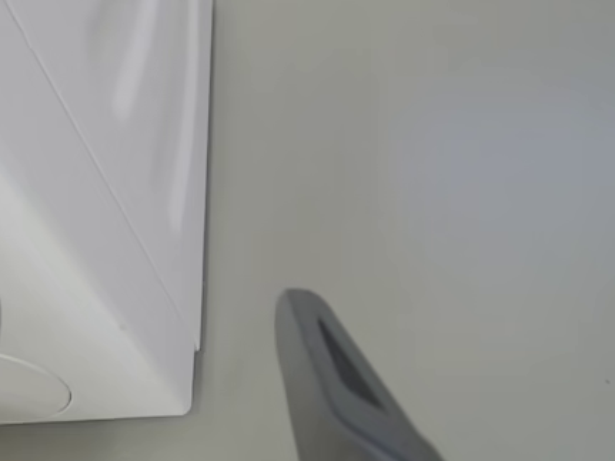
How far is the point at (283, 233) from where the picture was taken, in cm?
About 47.3 cm
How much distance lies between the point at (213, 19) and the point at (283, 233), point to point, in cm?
About 24.4 cm
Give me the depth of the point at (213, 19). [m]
About 0.614 m
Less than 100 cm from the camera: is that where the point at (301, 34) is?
Yes
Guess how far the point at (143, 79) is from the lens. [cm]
About 36.6 cm
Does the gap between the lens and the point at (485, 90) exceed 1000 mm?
No
